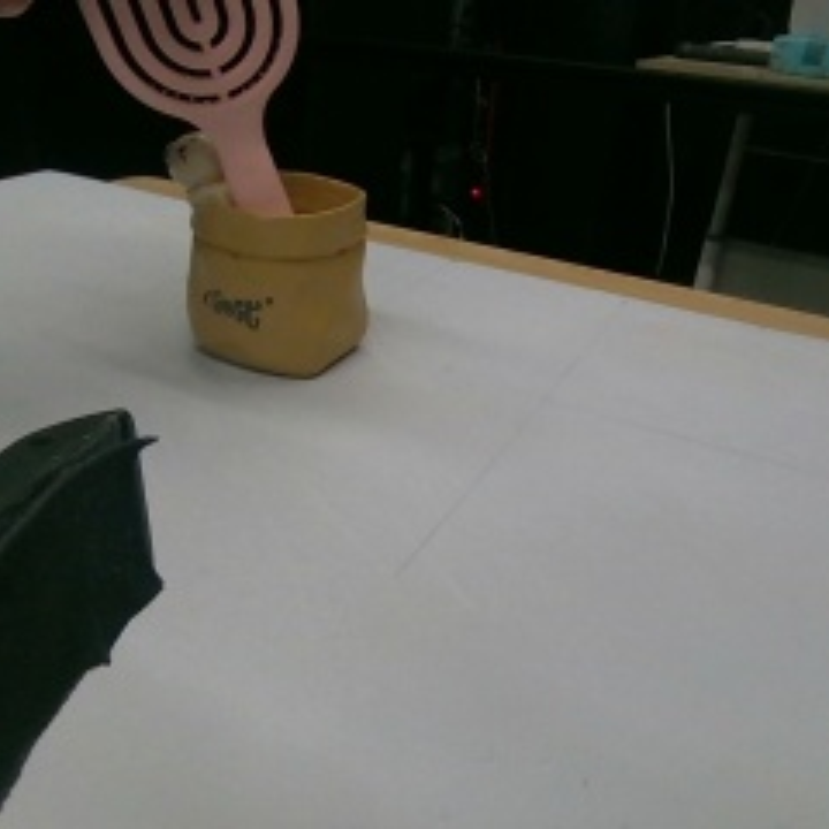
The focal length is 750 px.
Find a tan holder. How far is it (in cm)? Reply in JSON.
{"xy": [278, 291], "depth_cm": 32.1}
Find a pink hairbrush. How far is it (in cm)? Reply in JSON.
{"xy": [202, 60], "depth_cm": 29.3}
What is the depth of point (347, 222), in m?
0.324
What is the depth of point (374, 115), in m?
1.620
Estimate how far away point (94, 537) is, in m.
0.077
